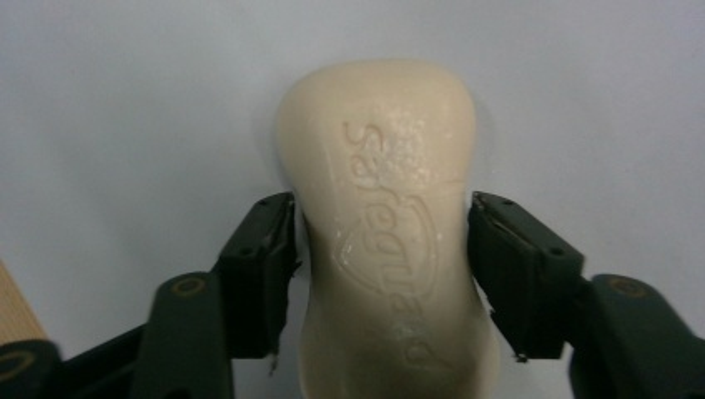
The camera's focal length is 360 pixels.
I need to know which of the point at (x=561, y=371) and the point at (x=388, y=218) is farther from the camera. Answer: The point at (x=561, y=371).
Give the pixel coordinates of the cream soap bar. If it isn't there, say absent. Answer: (x=383, y=225)
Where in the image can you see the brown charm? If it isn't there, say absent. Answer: absent
